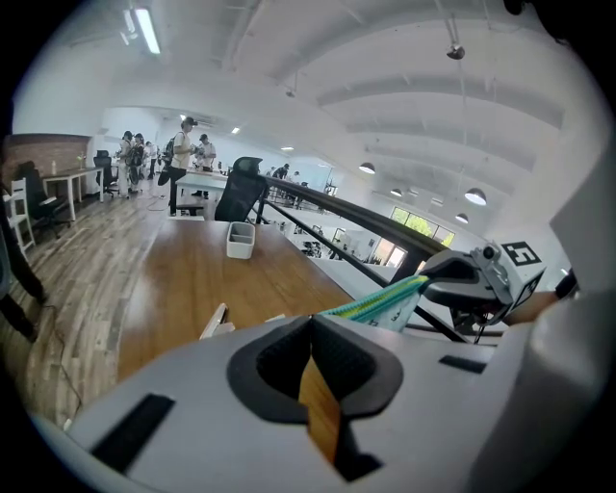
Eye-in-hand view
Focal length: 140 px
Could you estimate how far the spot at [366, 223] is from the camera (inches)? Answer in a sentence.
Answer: Seen from the camera, the spot at [366, 223] lies at a depth of 22.5in.
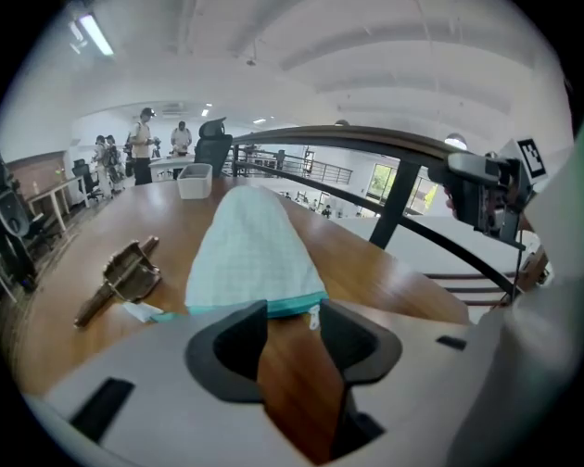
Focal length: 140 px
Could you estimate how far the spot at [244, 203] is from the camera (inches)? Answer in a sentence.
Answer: Seen from the camera, the spot at [244, 203] lies at a depth of 7.3in.
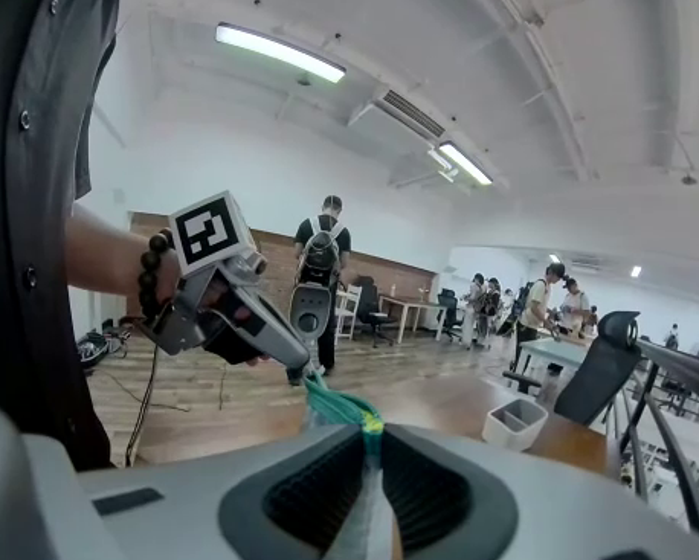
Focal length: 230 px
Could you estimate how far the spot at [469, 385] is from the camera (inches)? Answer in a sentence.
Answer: Seen from the camera, the spot at [469, 385] lies at a depth of 26.7in.
